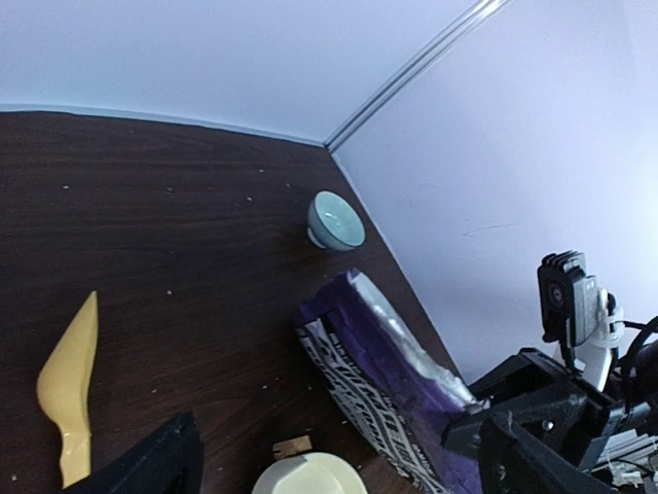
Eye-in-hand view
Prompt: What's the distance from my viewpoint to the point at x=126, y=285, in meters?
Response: Depth: 0.318 m.

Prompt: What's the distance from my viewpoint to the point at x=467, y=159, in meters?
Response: Depth: 0.702 m.

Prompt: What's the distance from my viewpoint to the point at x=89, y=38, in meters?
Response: Depth: 0.303 m.

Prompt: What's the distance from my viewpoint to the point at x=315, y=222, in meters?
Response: Depth: 0.538 m.

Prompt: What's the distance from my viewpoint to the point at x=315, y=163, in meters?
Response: Depth: 0.741 m.

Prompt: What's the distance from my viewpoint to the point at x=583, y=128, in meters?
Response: Depth: 0.547 m.

